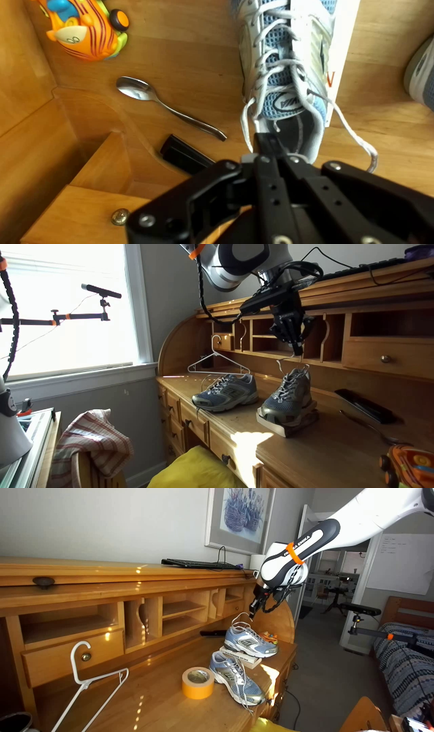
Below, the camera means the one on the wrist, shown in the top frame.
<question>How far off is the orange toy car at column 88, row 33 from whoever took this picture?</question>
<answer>31.3 cm</answer>
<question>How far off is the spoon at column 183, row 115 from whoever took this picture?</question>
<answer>43.0 cm</answer>
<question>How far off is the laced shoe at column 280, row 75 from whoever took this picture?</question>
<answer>22.3 cm</answer>
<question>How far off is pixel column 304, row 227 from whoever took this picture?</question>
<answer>8.5 cm</answer>
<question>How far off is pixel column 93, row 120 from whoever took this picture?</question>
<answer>46.2 cm</answer>
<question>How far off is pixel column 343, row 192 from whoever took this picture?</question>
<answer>11.1 cm</answer>
